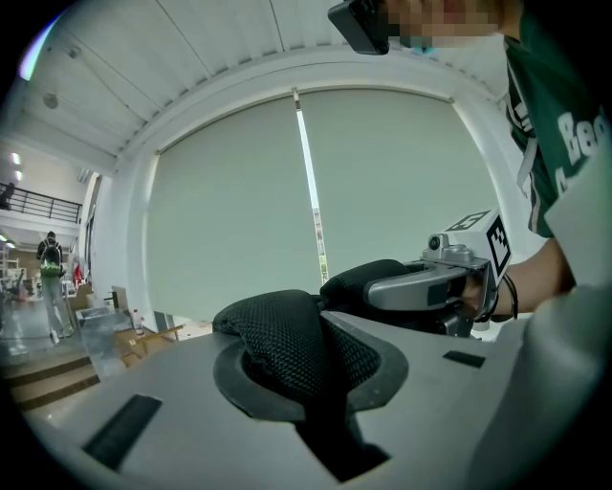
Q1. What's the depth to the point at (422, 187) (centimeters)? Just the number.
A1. 85.3

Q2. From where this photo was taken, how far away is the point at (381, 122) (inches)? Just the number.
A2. 37.0

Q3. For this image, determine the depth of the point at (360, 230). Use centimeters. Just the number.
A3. 87.8

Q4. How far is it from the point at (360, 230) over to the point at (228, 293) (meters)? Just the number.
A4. 1.019

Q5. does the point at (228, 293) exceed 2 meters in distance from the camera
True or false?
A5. False

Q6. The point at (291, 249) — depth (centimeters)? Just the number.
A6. 92.2

